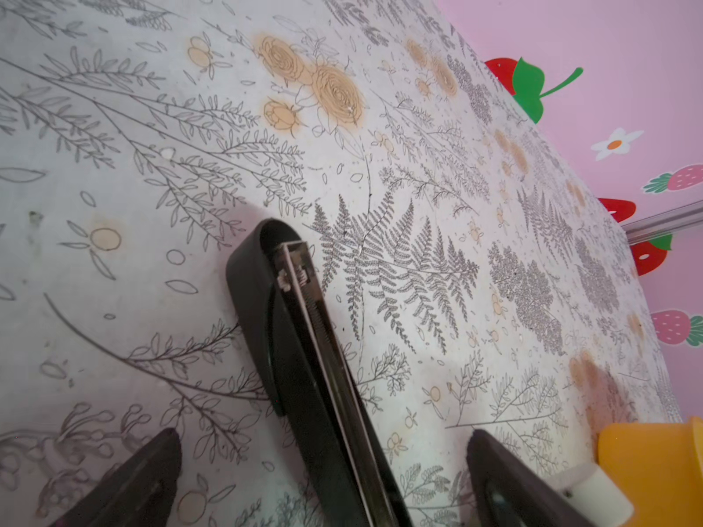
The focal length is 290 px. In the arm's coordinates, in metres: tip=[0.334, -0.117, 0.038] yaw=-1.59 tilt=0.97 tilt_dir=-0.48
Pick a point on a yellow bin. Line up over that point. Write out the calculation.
Yellow bin: pixel (669, 465)
Spot straight below the gripper: (295, 440)
Gap right in the picture: about 0.312 m
Gap up in the picture: about -0.034 m
Picture right, in the arm's axes = (cos(yaw), sin(yaw)) = (cos(-1.59), sin(-1.59)) = (-0.019, -1.000)
Picture up, in the arm's axes = (-sin(yaw), cos(yaw)) = (1.000, -0.019)
Move = gap right * picture right + gap up * picture up = 0.312 * (-0.019, -1.000) + (-0.034) * (1.000, -0.019) = (-0.040, -0.311) m
New position = tip + move = (0.334, -0.117) + (-0.040, -0.311) = (0.294, -0.428) m
Length of the move = sqrt((-0.040)^2 + (-0.311)^2) = 0.314 m
Already lined up (within 0.02 m)? 0.314 >= 0.02, so no
